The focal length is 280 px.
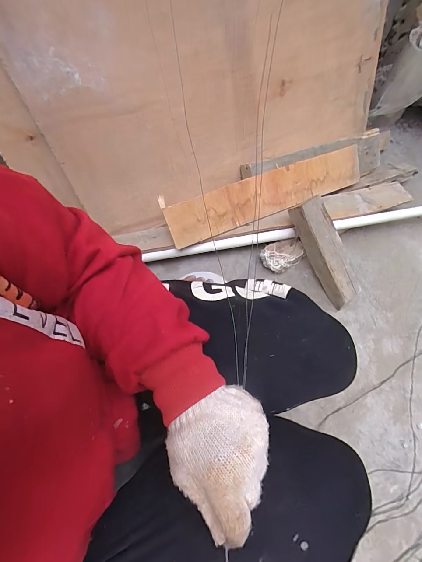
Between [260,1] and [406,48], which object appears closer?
[260,1]

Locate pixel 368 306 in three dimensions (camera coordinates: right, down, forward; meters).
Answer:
(0.351, 0.058, 0.621)

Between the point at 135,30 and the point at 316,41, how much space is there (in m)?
0.337

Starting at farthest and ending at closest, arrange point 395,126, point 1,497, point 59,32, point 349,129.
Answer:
point 395,126
point 349,129
point 59,32
point 1,497

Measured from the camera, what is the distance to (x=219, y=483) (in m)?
0.214

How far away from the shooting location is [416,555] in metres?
0.474

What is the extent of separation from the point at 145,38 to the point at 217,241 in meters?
0.358

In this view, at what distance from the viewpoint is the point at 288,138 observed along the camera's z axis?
2.081ft

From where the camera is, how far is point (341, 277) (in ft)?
1.846

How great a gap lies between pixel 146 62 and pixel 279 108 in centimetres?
27.2

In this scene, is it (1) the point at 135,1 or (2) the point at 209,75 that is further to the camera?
(2) the point at 209,75

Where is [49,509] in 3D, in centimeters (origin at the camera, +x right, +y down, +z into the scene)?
(-11.0, 15.6, 19.6)

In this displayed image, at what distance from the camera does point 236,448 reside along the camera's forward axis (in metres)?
0.228

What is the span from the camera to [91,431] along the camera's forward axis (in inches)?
9.76

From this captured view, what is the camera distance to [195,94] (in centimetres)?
54.2

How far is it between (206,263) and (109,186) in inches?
9.71

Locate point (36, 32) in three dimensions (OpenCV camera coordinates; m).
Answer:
(-0.246, -0.351, 0.418)

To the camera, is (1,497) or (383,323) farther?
(383,323)

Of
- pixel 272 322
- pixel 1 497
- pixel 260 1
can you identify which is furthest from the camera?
pixel 260 1

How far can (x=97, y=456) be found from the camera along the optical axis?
9.73 inches

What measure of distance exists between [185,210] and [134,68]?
0.793ft

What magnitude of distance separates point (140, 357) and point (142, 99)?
462 millimetres

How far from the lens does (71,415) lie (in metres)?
0.228
